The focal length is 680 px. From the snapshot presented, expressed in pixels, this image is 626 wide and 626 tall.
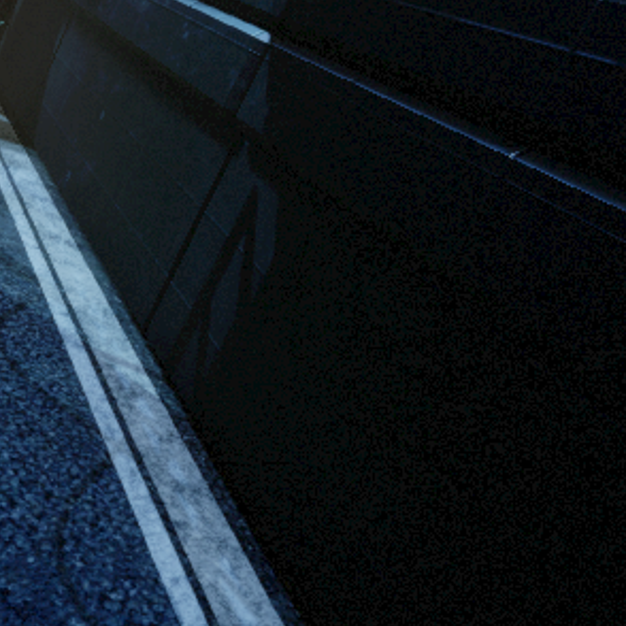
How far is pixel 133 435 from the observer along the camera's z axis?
526 cm

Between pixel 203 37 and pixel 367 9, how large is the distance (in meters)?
2.28

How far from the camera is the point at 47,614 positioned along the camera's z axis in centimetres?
366

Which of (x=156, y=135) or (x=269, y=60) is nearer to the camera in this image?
(x=269, y=60)

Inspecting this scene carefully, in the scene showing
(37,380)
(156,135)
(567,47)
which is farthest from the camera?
(156,135)

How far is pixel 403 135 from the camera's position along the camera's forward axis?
4266 millimetres

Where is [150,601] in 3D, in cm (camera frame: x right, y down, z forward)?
(-92, 154, 409)

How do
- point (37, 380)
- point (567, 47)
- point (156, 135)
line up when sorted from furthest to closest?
1. point (156, 135)
2. point (37, 380)
3. point (567, 47)

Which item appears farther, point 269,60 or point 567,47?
point 269,60

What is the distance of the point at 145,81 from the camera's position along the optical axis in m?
7.54

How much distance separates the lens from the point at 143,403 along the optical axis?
5.69 m

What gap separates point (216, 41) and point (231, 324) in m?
2.73

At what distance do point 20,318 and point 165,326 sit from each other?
1.28 m

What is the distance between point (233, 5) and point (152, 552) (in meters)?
4.69

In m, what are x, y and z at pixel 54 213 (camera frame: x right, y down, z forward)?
(-3.25, -1.24, 8.17)

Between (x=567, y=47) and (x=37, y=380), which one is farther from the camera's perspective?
(x=37, y=380)

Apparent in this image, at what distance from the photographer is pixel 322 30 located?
499 centimetres

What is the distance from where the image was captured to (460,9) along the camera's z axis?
13.3 feet

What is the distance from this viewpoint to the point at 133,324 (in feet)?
22.2

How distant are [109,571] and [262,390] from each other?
1.61 m

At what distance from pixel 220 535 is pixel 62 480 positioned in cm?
111

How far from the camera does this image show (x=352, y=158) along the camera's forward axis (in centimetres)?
456

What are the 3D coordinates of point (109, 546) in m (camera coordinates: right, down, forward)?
(-1.21, 1.32, 4.25)
